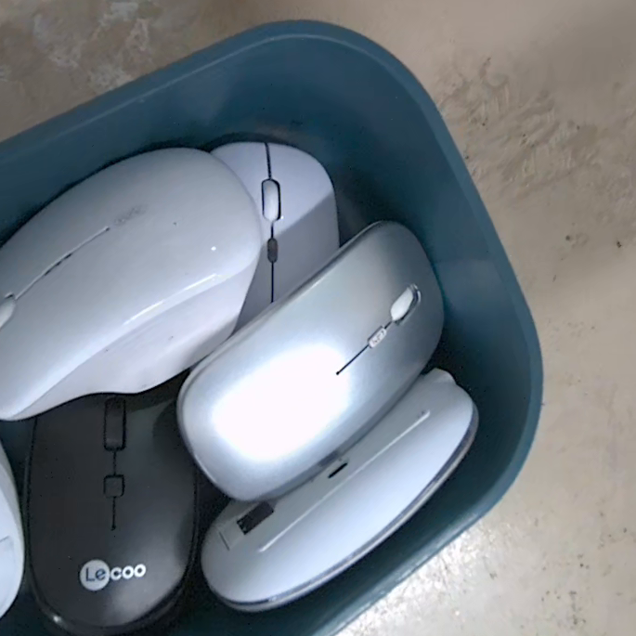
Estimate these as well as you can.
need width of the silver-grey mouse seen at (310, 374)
5.3 centimeters.

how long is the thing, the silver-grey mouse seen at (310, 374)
10.9 centimeters.

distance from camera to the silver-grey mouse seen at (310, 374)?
21.8 centimeters.

